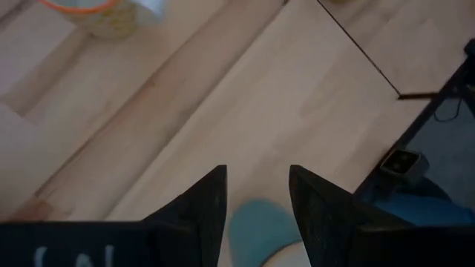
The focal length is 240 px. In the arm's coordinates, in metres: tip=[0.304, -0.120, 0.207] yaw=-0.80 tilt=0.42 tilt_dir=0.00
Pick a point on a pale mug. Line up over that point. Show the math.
Pale mug: pixel (109, 18)
Going straight down, the gripper lands at: (204, 145)
Gap right in the image ≈ -0.087 m
Gap up in the image ≈ 0.117 m
Image right, in the arm's axes = (cos(yaw), sin(yaw)) = (cos(-0.80), sin(-0.80)) = (0.697, -0.717)
Image up, in the arm's axes = (-sin(yaw), cos(yaw)) = (0.717, 0.697)
Move = gap right × image right + gap up × image up = -0.087 × (0.697, -0.717) + 0.117 × (0.717, 0.697) = (0.023, 0.144) m
Goal = tip + move = (0.304, -0.120) + (0.023, 0.144) = (0.327, 0.024) m
Distance to move = √(0.023² + 0.144²) = 0.146 m
Already lined up (within 0.02 m)? 0.146 ≥ 0.02, so no
